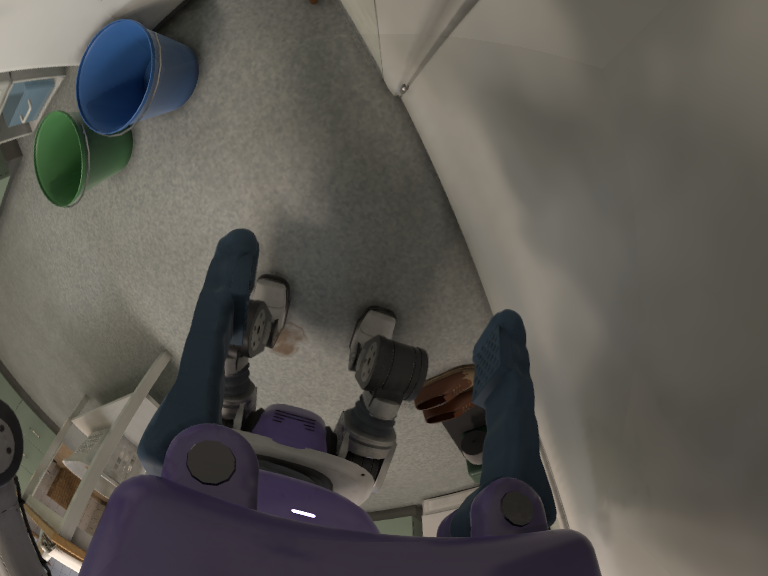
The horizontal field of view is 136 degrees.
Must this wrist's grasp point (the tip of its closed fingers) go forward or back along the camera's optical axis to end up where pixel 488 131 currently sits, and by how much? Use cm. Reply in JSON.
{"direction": "forward", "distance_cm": 2.7}

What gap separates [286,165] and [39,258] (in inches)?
53.40

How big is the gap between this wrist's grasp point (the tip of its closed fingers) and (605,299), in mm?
93

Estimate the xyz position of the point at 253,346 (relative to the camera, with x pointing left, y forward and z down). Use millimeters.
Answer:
(269, 624, 121)

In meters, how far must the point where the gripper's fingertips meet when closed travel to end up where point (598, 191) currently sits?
0.094

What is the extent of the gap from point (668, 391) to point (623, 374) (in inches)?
1.42

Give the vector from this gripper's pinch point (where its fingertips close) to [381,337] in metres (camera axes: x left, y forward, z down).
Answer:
(0.002, 0.532, 0.099)

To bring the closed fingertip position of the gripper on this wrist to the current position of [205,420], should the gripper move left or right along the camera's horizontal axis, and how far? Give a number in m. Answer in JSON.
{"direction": "left", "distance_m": 0.033}

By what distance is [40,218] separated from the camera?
2.573 feet

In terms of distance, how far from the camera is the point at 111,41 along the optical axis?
0.396 meters

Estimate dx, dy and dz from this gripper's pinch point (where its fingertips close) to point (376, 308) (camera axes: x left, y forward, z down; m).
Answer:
(0.019, 0.820, 0.057)

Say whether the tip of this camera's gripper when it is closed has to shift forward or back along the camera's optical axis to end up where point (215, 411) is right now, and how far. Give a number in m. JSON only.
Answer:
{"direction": "back", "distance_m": 0.076}

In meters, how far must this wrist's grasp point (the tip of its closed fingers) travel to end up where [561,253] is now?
0.089

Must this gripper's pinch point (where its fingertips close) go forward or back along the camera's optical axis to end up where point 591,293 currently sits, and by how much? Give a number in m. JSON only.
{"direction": "back", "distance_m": 0.022}

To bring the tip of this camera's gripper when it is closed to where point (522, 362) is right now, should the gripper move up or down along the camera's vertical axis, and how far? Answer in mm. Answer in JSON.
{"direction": "down", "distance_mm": 24}

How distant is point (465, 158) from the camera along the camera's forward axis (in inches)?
10.96

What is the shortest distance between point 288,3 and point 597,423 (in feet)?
3.049

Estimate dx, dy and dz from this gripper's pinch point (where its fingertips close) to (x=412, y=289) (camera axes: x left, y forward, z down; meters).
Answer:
(-0.087, 0.805, 0.000)

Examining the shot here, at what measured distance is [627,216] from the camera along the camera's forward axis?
67mm

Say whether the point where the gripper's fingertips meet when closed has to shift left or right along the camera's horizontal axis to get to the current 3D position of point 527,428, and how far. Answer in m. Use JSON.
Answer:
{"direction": "right", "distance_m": 0.046}
